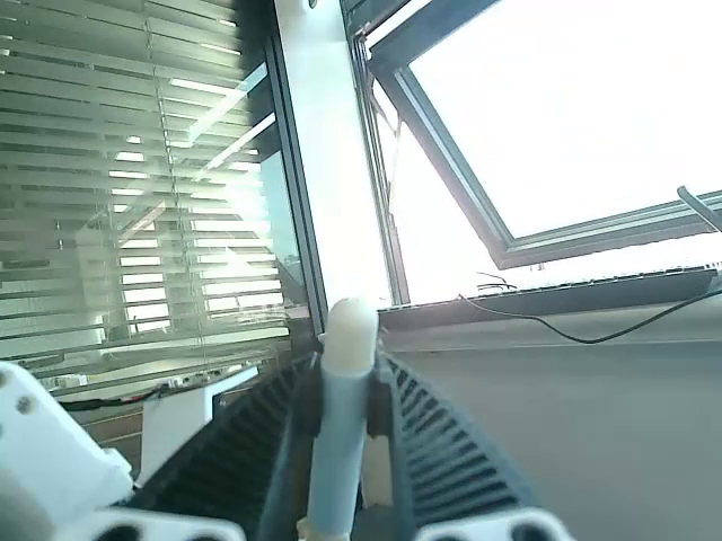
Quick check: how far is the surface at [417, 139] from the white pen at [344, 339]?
about 98.8 centimeters
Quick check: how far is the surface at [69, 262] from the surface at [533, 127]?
about 76.5 centimeters
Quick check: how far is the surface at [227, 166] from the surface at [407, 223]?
about 37.0 centimeters
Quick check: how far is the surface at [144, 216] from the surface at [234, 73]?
about 28.7 centimeters
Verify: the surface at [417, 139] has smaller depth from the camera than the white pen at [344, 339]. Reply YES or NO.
NO
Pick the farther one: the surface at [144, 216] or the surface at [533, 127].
the surface at [533, 127]
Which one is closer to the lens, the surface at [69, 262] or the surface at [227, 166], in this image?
the surface at [69, 262]
